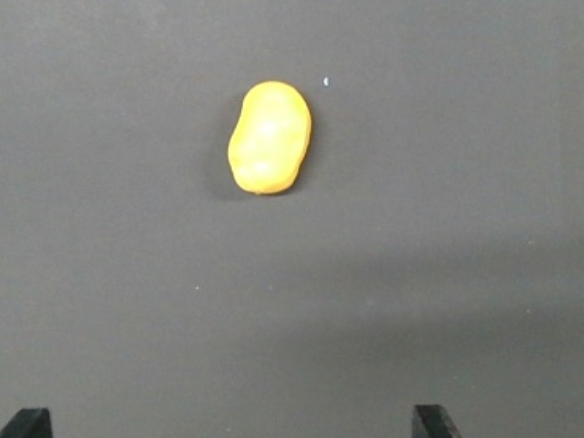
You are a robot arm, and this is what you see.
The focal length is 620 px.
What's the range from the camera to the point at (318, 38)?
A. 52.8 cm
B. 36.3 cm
A.
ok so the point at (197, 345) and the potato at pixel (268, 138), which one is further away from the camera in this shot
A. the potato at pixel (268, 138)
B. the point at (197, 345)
B.
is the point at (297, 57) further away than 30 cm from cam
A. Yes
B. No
A.
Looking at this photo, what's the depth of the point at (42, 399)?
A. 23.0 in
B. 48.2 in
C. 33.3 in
A.
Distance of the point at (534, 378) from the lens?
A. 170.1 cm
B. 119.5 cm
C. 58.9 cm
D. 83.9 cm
C.
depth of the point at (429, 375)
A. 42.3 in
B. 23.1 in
B.
